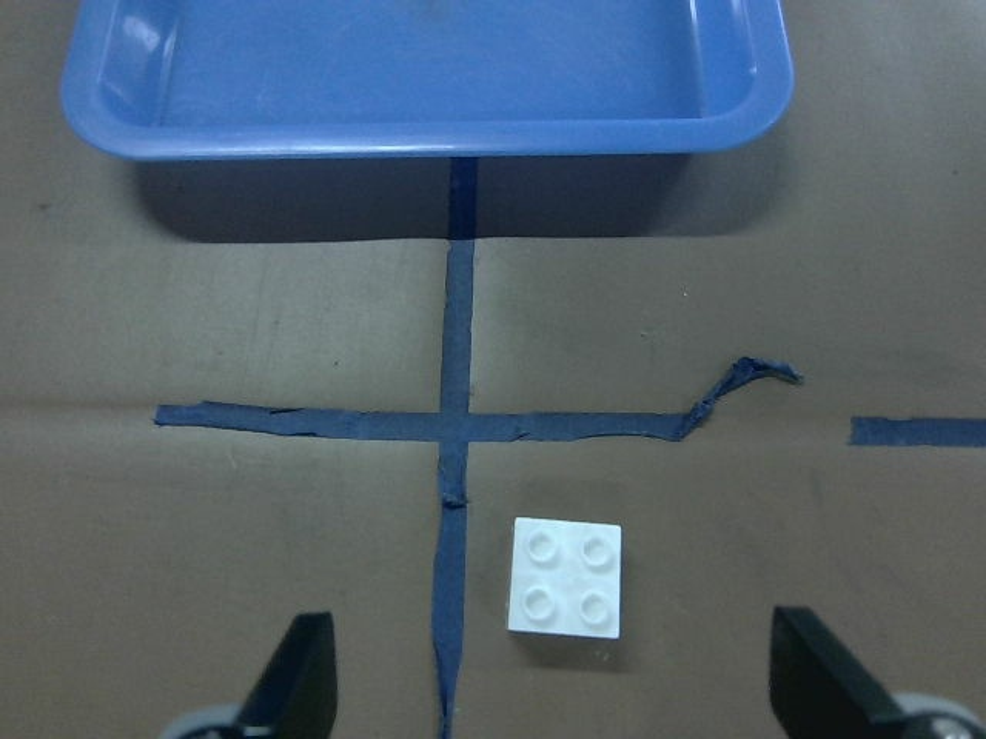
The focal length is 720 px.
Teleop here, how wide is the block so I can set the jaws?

3.1 cm

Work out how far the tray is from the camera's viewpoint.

29.3 cm

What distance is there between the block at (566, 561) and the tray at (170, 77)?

24.9 cm

